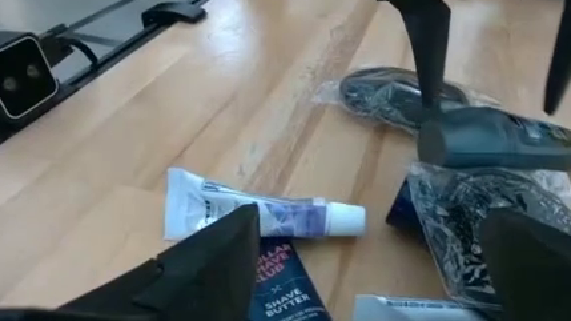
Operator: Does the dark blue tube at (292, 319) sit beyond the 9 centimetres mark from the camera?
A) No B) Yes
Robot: B
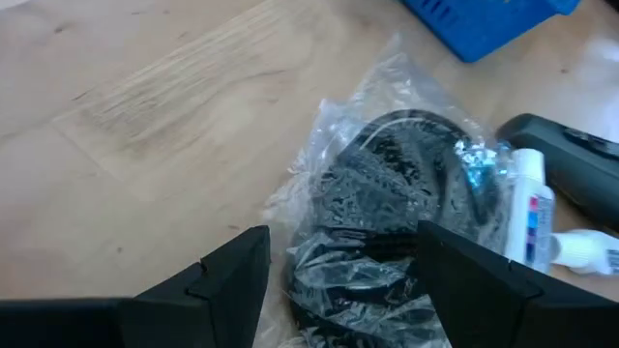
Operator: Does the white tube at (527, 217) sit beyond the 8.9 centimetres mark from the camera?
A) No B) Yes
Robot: B
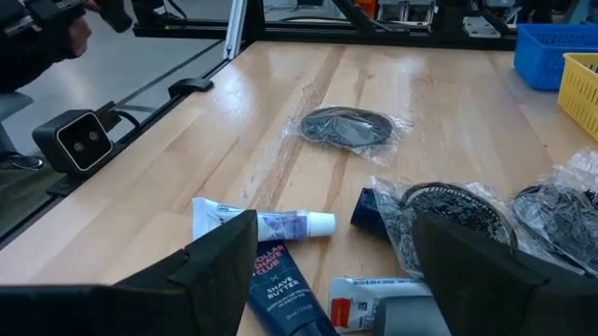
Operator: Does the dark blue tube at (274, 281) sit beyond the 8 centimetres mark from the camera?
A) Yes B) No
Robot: A
